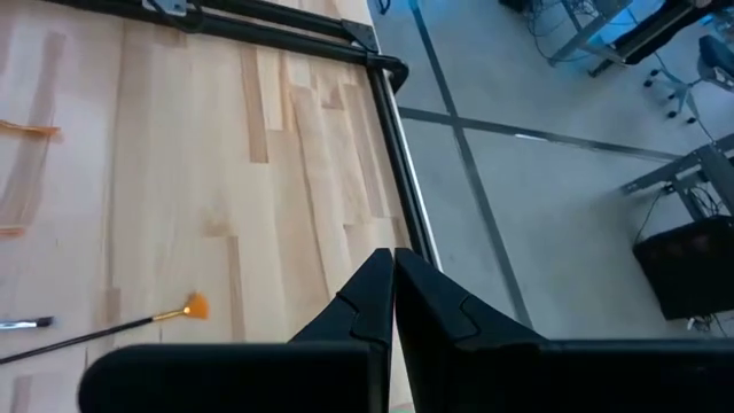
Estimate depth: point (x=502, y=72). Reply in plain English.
Point (x=502, y=72) has a depth from the camera of 2.614 m.
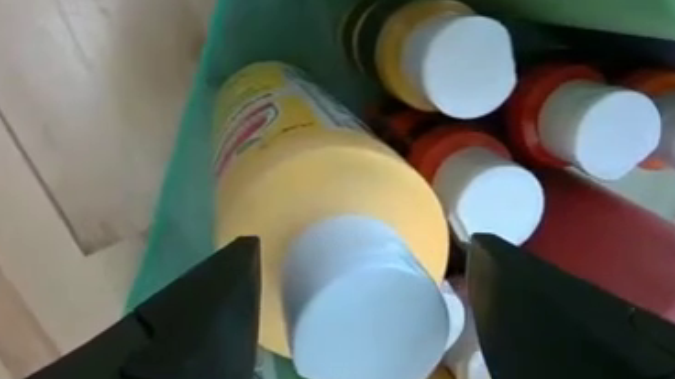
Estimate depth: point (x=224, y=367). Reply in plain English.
Point (x=224, y=367) has a depth from the camera of 0.078 m.
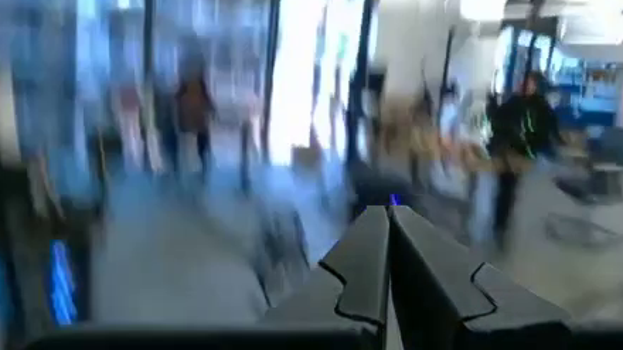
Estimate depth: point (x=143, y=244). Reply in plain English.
Point (x=143, y=244) has a depth from the camera of 3.601 m.
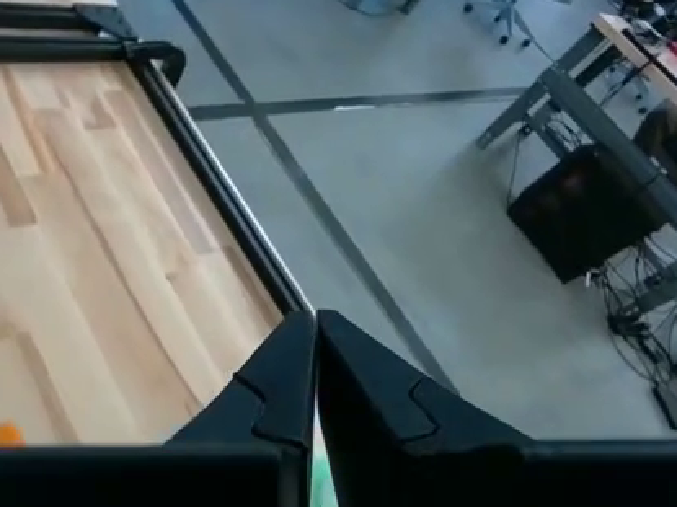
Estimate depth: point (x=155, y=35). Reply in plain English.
Point (x=155, y=35) has a depth from the camera of 2.089 m.
